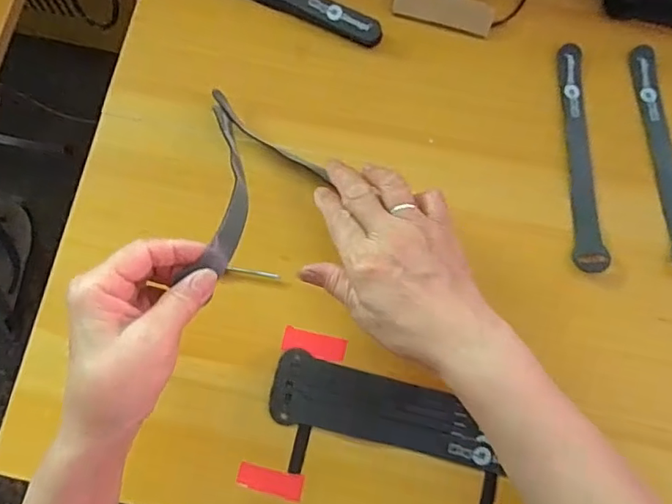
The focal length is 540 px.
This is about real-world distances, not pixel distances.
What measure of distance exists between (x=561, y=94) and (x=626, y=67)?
2.44 inches

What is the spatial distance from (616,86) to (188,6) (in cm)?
36.6

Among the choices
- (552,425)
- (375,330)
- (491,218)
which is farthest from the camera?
(491,218)

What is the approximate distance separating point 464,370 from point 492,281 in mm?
142

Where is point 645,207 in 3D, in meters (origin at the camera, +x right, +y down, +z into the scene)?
(0.247, -0.033, 0.450)

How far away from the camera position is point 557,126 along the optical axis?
46.2 centimetres

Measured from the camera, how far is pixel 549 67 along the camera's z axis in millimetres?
479

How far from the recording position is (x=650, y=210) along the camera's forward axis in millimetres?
449

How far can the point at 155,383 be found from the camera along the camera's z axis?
294mm

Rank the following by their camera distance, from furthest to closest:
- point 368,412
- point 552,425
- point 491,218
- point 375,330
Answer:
point 491,218
point 368,412
point 375,330
point 552,425

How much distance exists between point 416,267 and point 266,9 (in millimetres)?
278

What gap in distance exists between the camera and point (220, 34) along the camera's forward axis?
473 millimetres

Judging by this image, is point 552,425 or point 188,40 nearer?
point 552,425

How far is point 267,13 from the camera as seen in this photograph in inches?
18.77

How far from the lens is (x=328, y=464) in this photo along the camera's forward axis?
39.1 cm

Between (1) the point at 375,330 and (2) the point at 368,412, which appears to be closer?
(1) the point at 375,330

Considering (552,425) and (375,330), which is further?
(375,330)

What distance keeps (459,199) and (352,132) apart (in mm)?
105

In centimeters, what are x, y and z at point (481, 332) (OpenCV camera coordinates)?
(8.8, 5.1, 33.4)

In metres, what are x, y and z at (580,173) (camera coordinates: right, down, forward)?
(0.196, -0.061, 0.452)

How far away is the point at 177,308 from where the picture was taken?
12.31 inches

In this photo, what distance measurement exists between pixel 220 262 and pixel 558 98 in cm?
31.7

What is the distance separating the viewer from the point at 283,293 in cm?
42.7
